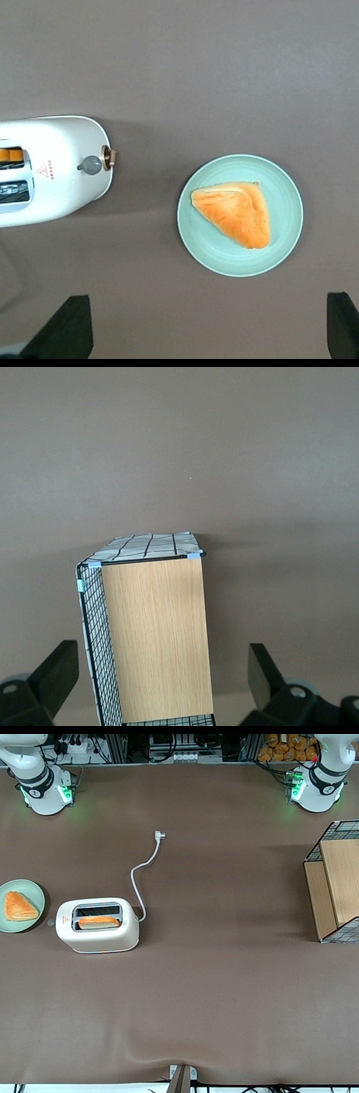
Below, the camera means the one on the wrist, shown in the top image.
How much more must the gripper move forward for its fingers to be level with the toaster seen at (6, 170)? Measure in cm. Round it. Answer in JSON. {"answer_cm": 33}
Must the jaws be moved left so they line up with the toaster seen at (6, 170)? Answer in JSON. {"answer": true}
